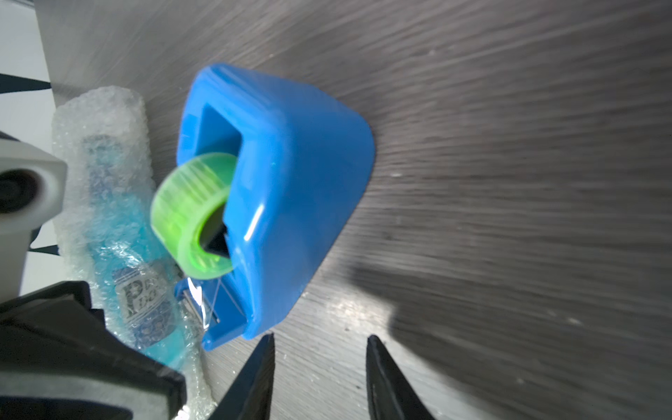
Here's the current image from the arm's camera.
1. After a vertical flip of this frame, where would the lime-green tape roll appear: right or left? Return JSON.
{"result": "left"}
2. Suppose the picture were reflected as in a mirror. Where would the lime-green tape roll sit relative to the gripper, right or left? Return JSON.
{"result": "right"}
